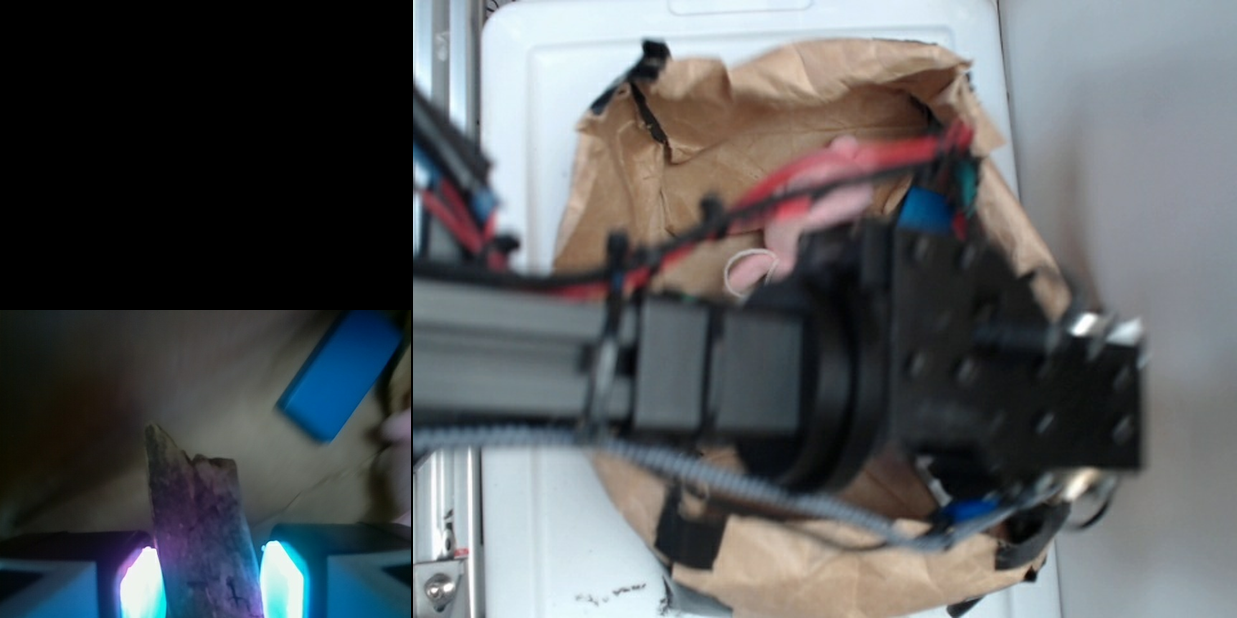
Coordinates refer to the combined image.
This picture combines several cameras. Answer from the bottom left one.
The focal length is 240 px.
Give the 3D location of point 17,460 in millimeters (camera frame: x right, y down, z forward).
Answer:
(-76, -2, 90)

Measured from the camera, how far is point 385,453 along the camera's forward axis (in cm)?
11.5

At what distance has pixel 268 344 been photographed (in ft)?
0.346

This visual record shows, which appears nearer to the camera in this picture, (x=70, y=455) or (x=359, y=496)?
(x=70, y=455)

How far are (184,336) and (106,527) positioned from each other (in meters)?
0.087

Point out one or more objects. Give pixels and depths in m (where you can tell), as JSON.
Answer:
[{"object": "tan paper floor", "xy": [199, 373], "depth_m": 0.102}, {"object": "wood chip", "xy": [201, 538]}, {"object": "smooth blue block", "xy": [341, 369], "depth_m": 0.100}]

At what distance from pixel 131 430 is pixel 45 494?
0.047 meters

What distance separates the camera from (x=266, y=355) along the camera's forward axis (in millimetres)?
107

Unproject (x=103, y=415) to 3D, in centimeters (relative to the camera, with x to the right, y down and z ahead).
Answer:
(-4.2, -2.0, 9.5)

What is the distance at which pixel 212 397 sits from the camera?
0.107 metres

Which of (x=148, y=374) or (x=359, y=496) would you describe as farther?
(x=359, y=496)

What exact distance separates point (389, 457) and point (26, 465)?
0.531ft

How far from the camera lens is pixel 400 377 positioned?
10.2 centimetres

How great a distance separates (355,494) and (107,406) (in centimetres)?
12.6

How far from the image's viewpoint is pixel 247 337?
0.102 m

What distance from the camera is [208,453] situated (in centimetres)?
11.0

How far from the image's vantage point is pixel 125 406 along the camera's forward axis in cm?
9.7
